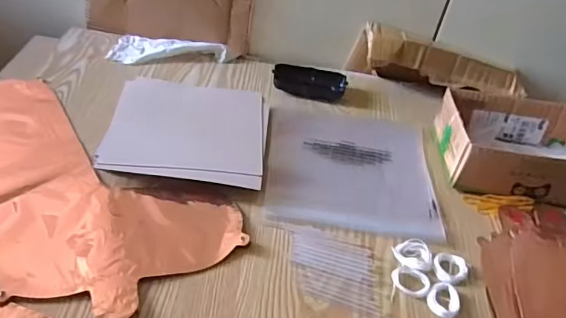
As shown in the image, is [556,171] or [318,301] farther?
[556,171]

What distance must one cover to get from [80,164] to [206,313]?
246mm

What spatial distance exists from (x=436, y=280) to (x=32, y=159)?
1.553ft

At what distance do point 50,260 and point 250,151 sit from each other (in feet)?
0.84

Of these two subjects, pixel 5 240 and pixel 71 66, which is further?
pixel 71 66

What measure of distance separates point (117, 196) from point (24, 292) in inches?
5.41

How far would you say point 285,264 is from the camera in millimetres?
486

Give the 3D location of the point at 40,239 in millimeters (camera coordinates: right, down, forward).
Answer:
(-250, 83, 460)

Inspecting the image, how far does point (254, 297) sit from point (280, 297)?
0.085ft

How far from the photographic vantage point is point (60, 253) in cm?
44.9

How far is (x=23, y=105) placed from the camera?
0.60 metres

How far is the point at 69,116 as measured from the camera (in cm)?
60.2

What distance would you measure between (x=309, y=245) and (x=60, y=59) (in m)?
0.49

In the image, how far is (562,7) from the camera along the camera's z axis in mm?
719

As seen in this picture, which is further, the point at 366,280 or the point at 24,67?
the point at 24,67

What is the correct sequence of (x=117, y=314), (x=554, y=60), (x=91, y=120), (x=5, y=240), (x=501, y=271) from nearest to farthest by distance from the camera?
(x=117, y=314), (x=5, y=240), (x=501, y=271), (x=91, y=120), (x=554, y=60)

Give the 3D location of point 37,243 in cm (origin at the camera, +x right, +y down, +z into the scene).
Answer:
(-25.1, 8.6, 45.7)

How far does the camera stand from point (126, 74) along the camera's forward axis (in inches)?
27.53

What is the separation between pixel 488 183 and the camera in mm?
586

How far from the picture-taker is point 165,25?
0.75m

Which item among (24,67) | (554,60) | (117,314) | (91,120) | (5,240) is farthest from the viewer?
(554,60)

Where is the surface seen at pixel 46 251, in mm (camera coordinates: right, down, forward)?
(-238, 92, 450)

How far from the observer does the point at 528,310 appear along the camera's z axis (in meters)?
0.49
